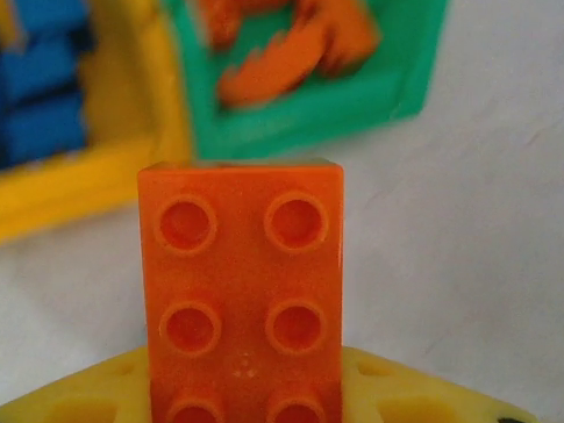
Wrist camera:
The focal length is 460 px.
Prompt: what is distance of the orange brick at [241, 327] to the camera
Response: roughly 70mm

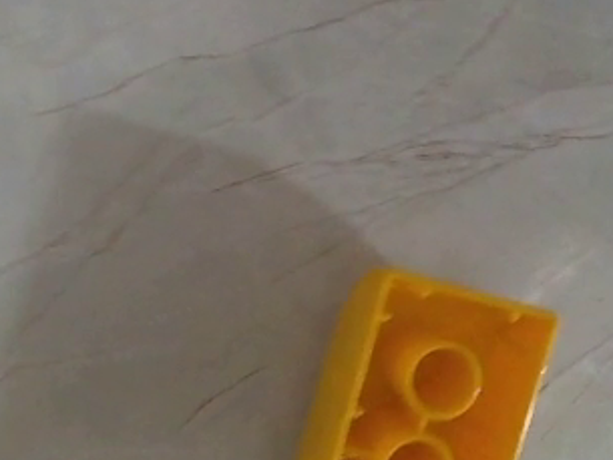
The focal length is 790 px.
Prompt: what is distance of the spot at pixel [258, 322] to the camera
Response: roughly 146mm

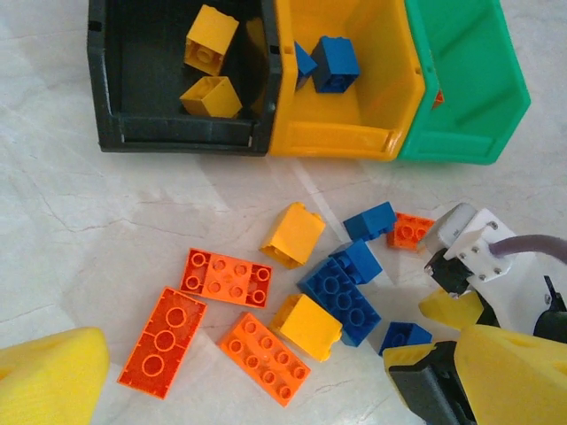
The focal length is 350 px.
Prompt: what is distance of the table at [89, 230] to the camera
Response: roughly 247mm

